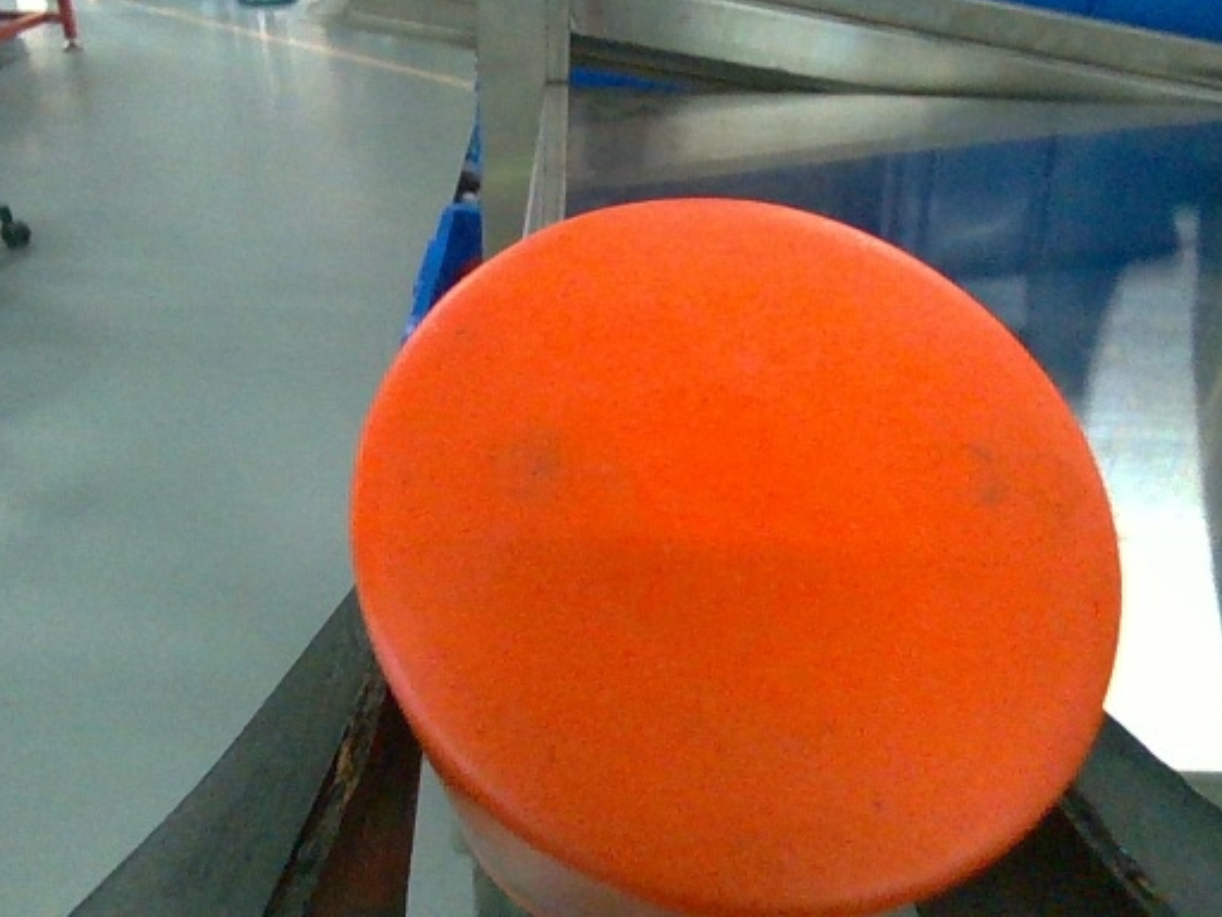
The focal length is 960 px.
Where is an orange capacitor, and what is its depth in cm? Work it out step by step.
Pixel: (736, 540)
Endpoints: (356, 558), (1115, 558)
Span in the image = 1115 - 356 = 759 px
True span ~ 5.0 cm
Depth = focal length * true span / span in the image = 960 * 5.0 / 759 = 6.3 cm
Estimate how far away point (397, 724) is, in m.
0.07
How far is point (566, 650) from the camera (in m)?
0.06
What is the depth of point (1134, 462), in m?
0.32
